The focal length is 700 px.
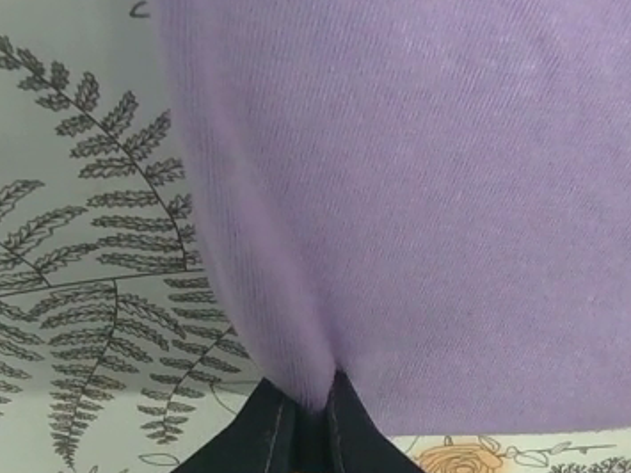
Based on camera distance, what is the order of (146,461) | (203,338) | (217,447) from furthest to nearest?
(146,461), (203,338), (217,447)

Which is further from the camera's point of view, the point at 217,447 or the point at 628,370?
the point at 628,370

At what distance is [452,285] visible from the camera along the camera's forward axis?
12.7 cm

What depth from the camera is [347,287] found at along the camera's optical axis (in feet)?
0.410

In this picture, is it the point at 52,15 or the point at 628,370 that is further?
the point at 628,370

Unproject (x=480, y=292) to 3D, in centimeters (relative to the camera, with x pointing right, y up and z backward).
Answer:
(3.0, -1.0, -12.8)

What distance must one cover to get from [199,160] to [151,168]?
11 millimetres

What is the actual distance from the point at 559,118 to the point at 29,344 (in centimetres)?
10.3

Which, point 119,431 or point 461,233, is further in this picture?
point 119,431

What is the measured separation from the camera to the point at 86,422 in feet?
0.485

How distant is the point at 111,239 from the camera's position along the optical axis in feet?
0.396

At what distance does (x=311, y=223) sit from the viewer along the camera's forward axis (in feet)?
0.379

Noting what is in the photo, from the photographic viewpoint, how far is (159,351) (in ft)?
0.453

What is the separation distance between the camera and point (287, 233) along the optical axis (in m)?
0.116

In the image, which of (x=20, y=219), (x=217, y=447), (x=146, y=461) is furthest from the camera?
(x=146, y=461)

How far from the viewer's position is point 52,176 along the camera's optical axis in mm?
112

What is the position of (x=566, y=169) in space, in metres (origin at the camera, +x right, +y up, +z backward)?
(0.041, 0.011, -0.114)

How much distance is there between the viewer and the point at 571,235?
4.81 inches

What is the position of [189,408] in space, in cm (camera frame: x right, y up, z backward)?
(-2.8, -3.8, -15.0)

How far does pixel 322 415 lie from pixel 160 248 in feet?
0.147

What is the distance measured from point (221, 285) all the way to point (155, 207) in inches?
0.70

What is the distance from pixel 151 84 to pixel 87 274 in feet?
0.127

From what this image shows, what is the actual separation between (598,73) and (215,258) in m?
0.066
